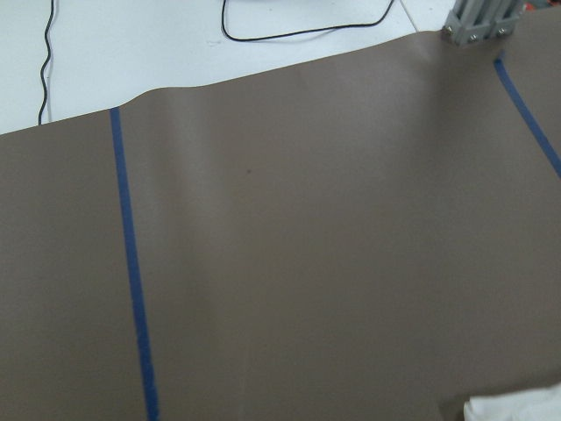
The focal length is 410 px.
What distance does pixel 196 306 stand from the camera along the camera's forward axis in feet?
1.125

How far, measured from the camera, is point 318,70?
436 millimetres

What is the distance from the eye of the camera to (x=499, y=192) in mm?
369

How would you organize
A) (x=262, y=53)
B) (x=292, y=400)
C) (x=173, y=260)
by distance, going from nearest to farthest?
(x=292, y=400)
(x=173, y=260)
(x=262, y=53)

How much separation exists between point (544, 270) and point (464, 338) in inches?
3.65

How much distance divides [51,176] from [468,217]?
0.398m

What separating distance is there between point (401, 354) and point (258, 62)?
440 mm

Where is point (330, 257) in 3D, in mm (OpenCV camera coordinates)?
(43, 39, 354)

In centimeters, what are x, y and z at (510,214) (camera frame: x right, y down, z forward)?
(20.3, 0.1, 35.9)

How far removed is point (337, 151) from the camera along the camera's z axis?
0.396 meters

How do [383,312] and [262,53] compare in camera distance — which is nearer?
[383,312]

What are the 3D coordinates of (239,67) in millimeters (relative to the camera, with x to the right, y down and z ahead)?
(-59, -209, 583)

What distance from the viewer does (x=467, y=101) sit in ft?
1.347

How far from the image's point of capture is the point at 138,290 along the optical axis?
0.352 meters

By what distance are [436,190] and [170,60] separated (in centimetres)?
42.8

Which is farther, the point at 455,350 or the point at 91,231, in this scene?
the point at 91,231

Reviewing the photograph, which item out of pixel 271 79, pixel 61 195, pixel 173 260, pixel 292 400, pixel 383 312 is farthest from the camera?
pixel 271 79

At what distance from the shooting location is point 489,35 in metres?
0.432

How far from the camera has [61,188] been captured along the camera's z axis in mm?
397

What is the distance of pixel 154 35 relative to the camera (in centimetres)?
61.9

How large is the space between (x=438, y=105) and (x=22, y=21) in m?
0.651

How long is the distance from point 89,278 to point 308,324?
19.6cm

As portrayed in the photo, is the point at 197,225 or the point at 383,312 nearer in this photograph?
the point at 383,312
